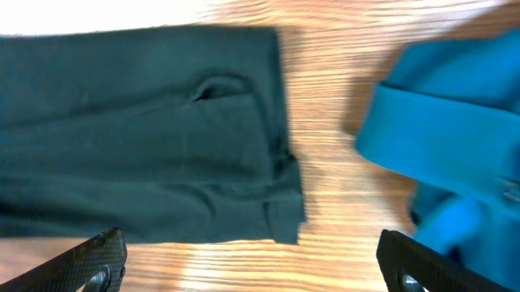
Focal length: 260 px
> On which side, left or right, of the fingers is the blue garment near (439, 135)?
Right.
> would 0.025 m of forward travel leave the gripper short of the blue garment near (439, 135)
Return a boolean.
True
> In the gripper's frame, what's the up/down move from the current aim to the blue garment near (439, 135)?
Up: 0.017 m.
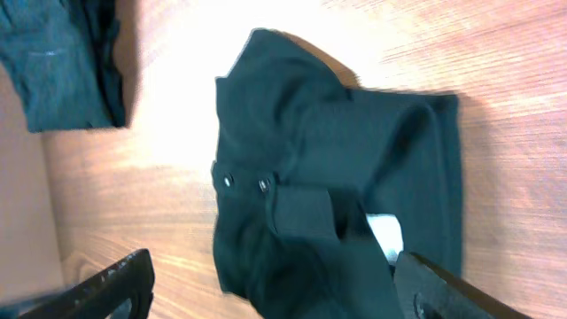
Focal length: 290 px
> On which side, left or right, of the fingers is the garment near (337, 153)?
Right.
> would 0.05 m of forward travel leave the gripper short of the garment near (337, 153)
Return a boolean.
True
